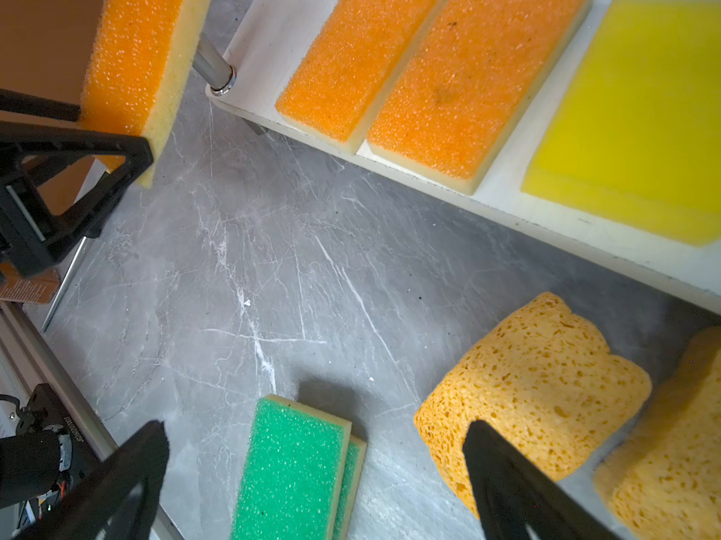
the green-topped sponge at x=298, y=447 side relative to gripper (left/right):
Left
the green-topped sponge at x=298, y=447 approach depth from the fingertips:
2.7 in
